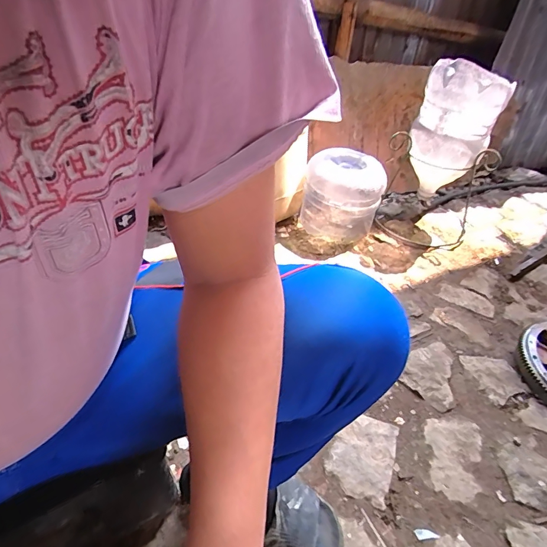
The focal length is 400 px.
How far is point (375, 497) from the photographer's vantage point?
0.743m

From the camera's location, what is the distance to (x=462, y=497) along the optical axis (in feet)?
2.488

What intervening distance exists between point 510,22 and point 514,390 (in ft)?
3.922

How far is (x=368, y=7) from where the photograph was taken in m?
1.202

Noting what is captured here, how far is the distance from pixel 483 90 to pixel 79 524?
127.5 cm

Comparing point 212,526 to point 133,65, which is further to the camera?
point 212,526

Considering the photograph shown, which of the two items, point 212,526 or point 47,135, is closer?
point 47,135

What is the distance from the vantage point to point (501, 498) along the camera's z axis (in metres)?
0.756

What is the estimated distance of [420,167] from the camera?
130.8cm

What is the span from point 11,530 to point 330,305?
0.444 m

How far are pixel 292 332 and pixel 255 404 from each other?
0.316 feet

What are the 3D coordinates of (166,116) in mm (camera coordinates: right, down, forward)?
(-56, -83, 209)

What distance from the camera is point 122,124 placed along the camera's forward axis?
192mm

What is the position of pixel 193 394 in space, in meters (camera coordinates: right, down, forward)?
(-0.066, 0.099, 0.325)

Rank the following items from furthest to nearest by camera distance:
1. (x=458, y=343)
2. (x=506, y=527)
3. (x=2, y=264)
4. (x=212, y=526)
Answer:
(x=458, y=343), (x=506, y=527), (x=212, y=526), (x=2, y=264)

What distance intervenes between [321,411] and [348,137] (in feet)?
4.170

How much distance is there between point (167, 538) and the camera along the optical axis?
65.6 centimetres

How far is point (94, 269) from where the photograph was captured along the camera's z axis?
0.247 metres

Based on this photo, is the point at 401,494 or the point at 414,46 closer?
the point at 401,494

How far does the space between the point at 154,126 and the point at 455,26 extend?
1601 millimetres

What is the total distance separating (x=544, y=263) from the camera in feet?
4.246

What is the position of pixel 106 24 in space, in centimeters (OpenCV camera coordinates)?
(-6.8, -10.1, 16.1)

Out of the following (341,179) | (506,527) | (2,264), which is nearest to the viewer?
(2,264)
